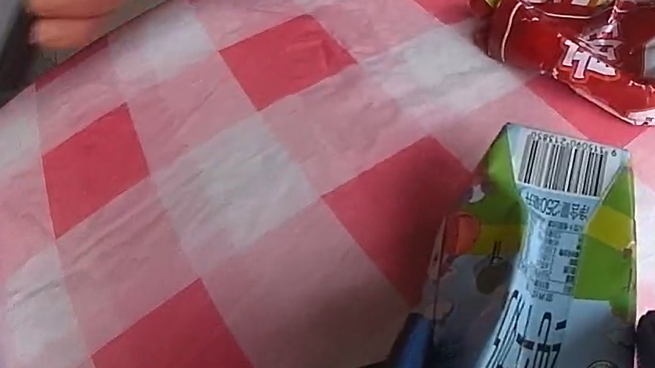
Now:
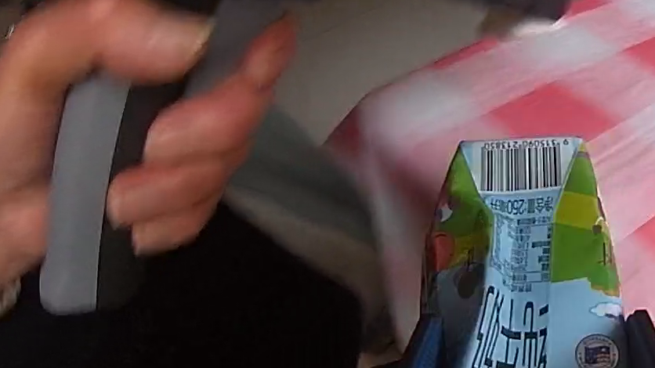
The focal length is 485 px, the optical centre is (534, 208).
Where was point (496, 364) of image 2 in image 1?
moved
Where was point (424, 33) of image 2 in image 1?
out of view
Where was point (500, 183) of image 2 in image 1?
moved
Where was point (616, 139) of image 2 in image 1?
[135, 203]
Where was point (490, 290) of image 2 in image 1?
moved
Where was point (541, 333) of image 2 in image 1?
moved
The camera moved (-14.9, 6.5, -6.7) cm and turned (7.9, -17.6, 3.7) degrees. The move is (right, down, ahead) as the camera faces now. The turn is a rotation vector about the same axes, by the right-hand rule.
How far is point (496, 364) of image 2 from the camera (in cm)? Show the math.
Same point in image 1: it moved, so can't triangulate
Depth ≈ 10.7 cm
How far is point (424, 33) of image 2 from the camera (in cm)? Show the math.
Same point in image 1: out of view, so can't triangulate
Depth ≈ 129.4 cm
